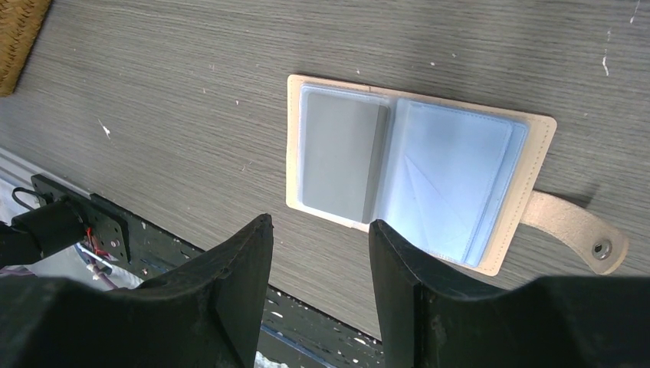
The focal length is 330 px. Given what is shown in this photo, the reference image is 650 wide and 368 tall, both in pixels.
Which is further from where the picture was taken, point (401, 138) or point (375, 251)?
point (401, 138)

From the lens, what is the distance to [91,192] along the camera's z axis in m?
0.429

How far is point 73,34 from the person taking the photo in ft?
1.061

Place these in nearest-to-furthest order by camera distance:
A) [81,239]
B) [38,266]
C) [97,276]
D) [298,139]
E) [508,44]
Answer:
[508,44] → [298,139] → [81,239] → [97,276] → [38,266]

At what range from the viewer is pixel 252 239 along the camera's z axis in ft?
0.355

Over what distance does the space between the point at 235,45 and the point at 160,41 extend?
0.081 meters

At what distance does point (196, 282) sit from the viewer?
0.074 m

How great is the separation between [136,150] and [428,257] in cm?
34.7

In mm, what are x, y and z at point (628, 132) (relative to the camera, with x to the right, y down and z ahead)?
(144, -25, 157)

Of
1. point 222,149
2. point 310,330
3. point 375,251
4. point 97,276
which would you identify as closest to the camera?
point 375,251

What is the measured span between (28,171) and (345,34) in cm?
55.0

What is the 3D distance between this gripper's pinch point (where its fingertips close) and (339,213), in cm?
9.6

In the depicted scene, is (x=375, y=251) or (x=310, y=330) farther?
(x=310, y=330)

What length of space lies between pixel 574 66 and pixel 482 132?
49 mm

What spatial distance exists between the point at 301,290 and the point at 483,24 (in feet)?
0.829

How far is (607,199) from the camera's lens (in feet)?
0.559

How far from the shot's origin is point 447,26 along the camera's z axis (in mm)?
175

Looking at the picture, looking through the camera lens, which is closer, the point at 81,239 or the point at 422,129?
the point at 422,129

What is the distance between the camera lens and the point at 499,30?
0.541ft

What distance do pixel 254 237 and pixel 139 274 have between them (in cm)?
41.7

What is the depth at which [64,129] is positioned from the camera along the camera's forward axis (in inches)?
15.83

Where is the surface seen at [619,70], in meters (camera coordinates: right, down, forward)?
(0.134, -0.053, 0.150)

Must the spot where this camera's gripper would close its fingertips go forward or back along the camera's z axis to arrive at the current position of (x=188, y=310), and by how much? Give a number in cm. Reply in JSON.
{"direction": "back", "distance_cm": 9.3}

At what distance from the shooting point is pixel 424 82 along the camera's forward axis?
19.1 centimetres

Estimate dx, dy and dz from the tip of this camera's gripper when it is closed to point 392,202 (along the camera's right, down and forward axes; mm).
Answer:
(47, -6, 74)

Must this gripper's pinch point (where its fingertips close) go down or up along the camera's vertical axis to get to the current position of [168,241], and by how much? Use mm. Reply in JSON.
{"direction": "down", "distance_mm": 49}

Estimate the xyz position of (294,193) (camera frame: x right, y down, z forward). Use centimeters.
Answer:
(-2.5, 0.7, 26.3)
